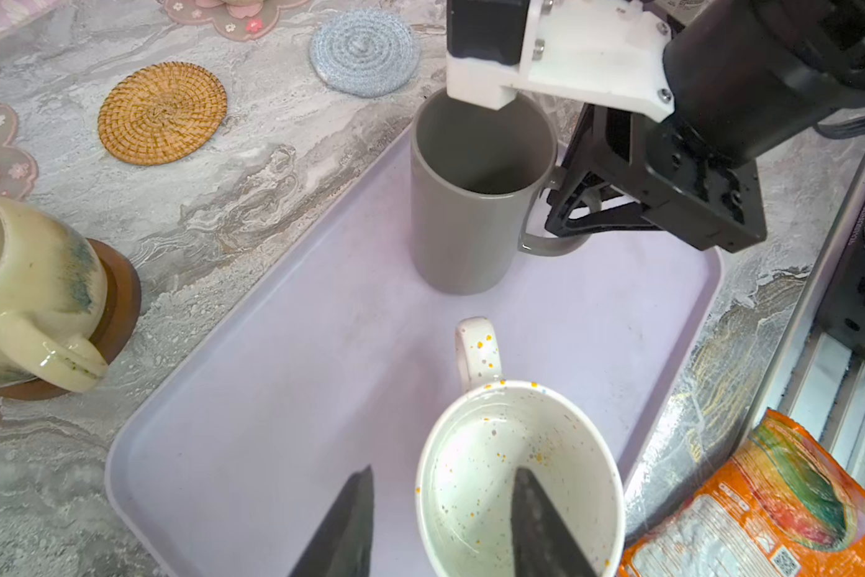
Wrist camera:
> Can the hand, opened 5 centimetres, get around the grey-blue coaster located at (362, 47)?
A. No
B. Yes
A
